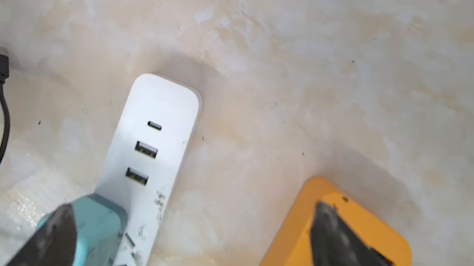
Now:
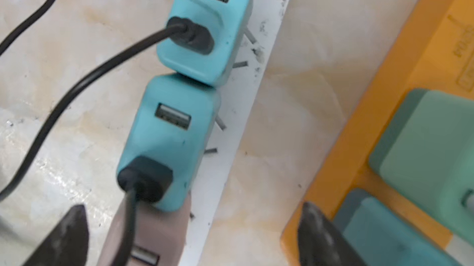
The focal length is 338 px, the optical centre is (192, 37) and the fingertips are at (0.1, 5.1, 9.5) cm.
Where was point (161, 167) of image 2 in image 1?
out of view
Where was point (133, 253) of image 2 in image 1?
out of view
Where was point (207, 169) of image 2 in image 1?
out of view
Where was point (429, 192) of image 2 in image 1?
out of view
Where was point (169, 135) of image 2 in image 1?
out of view
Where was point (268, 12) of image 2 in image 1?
[146, 217]
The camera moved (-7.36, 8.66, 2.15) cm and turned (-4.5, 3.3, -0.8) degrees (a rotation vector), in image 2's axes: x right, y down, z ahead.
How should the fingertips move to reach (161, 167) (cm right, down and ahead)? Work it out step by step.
In image 1: out of view, so can't triangulate
Estimated depth ≈ 11.1 cm
Right of the camera ≈ -1.0 cm
Down from the camera ≈ 4.0 cm
Offset = (right, down, depth) − fingertips = (-1.0, 4.0, 11.1) − (0.1, 5.1, 9.5) = (-1.1, -1.1, 1.6) cm
Between the fingers? no
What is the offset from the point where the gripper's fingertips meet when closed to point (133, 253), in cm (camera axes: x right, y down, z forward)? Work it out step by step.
In image 1: out of view, so can't triangulate
Estimated depth ≈ 11.1 cm
Right of the camera ≈ -1.9 cm
Down from the camera ≈ 6.7 cm
Offset = (right, down, depth) − fingertips = (-1.9, 6.7, 11.1) − (0.1, 5.1, 9.5) = (-2.0, 1.6, 1.6) cm
Between the fingers? no
